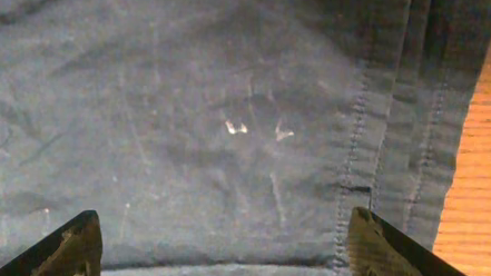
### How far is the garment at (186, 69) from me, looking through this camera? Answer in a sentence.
Relative to the camera, the garment sits at a depth of 0.16 metres.

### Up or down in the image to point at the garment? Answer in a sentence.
Seen from the hand camera, aiming at the garment calls for a shift up.

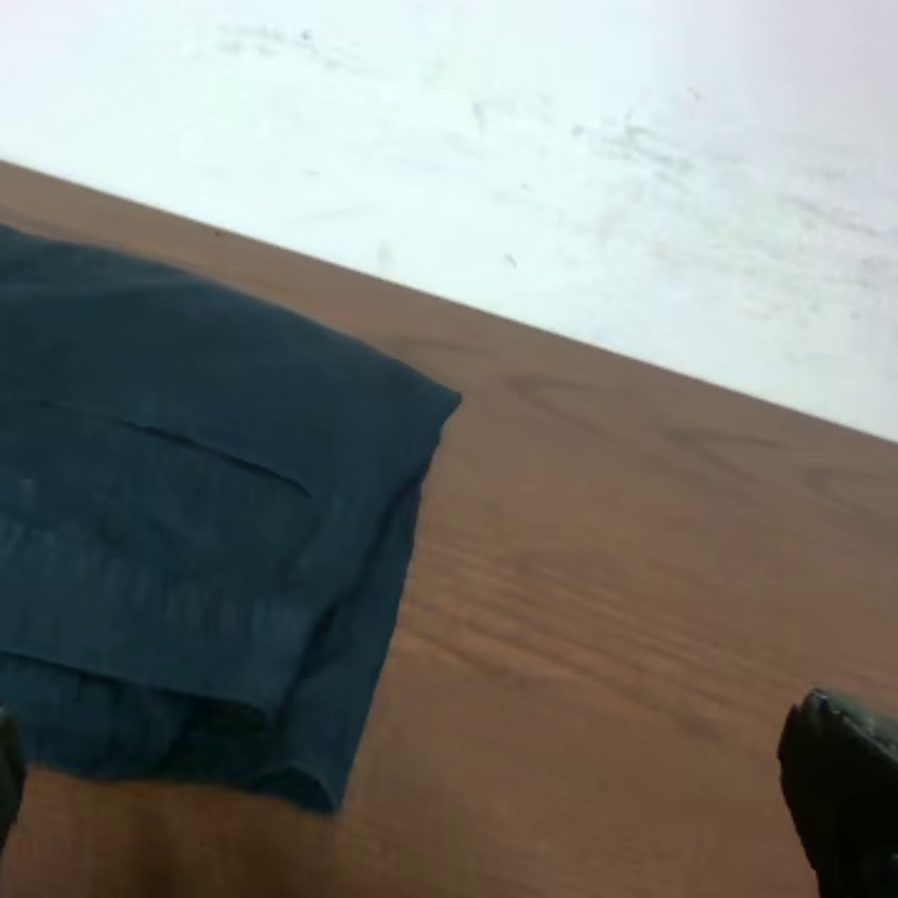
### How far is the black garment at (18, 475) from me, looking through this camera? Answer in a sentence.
Relative to the camera, the black garment sits at a depth of 0.27 metres.

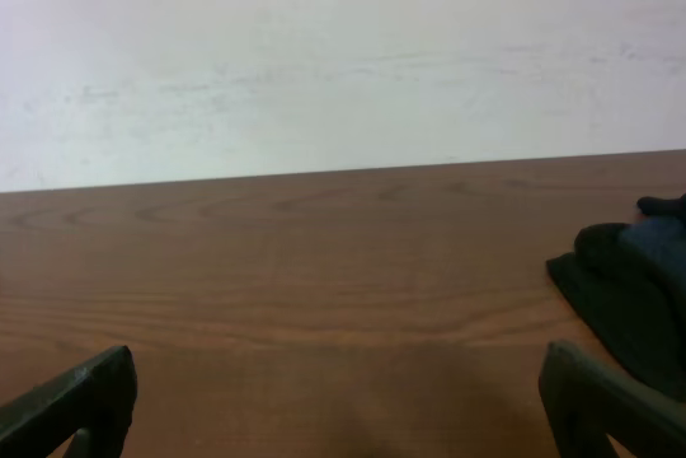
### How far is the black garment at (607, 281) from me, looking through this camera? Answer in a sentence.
Relative to the camera, the black garment at (607, 281) sits at a depth of 0.34 metres.

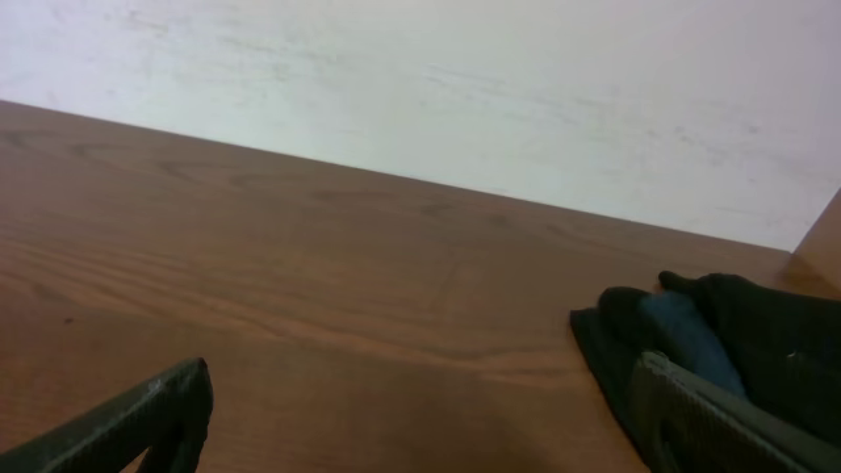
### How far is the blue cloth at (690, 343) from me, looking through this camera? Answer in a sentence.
Relative to the camera, the blue cloth sits at a depth of 0.36 metres.

